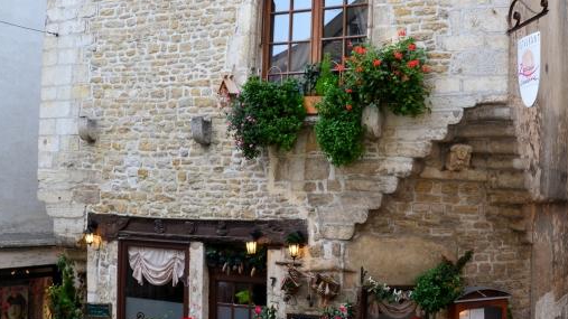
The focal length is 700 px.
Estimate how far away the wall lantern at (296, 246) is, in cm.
884.4
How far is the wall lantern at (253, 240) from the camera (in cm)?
912.5
